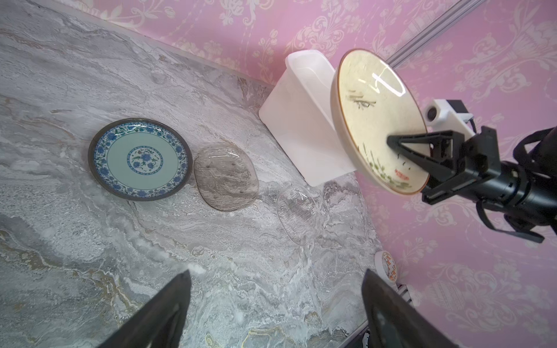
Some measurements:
Say the depth of the teal plate near (140, 159). [centimetres] No need to be exact. Format: JSON
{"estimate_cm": 35}
Determine whether the teal plate near (140, 159) is positioned to the right of the gripper in the frame. Format: JSON
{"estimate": false}
